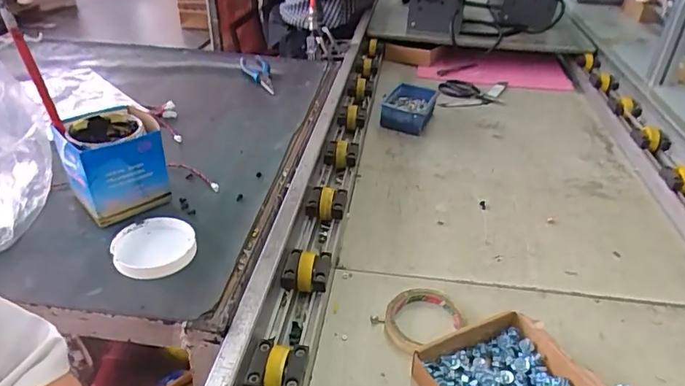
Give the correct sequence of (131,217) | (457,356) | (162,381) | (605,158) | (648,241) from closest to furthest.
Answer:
(457,356), (131,217), (648,241), (162,381), (605,158)

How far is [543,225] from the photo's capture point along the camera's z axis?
75.9 cm

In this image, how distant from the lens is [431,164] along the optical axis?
2.859 ft

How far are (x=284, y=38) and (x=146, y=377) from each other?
1.043 m

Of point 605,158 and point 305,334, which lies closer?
point 305,334

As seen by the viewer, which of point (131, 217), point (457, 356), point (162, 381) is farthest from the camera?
point (162, 381)

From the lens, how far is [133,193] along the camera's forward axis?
0.597 meters

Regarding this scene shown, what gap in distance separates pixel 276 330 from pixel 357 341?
95 millimetres

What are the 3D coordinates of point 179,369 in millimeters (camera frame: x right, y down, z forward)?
(-279, 301, 857)

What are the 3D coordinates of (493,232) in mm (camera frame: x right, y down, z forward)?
(225, 59, 739)

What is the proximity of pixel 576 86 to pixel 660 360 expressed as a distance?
889 mm

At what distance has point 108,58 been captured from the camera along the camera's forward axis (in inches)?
42.30

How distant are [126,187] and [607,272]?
62.6 centimetres

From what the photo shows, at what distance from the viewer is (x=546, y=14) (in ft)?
4.670

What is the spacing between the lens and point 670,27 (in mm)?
1014

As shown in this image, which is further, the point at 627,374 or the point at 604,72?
the point at 604,72

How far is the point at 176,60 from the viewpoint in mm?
1075

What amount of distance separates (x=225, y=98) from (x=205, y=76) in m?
0.089

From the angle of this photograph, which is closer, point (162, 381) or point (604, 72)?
point (162, 381)

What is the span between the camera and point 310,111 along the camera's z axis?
0.880 meters

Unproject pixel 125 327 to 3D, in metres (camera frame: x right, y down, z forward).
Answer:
(-0.211, 0.130, 0.489)

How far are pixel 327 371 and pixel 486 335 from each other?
18.1 cm

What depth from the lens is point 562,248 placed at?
27.91 inches
